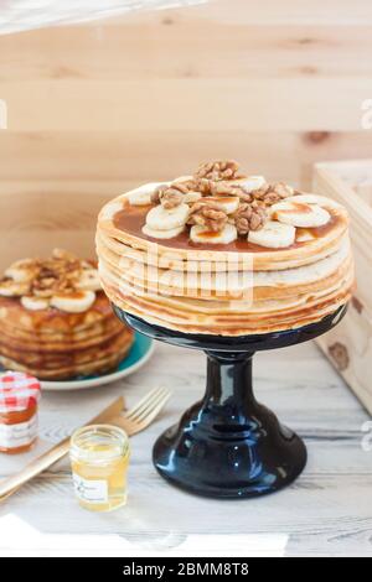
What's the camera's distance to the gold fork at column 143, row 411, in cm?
Approx. 115.3 cm

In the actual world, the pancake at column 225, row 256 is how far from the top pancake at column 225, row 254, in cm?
Approx. 0.2 cm

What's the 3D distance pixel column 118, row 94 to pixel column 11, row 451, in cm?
Approx. 35.2 cm

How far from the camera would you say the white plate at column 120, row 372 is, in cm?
Approx. 119.4 cm

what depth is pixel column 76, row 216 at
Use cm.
Approx. 132.3 cm

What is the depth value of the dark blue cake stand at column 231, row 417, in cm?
Approx. 107.1 cm

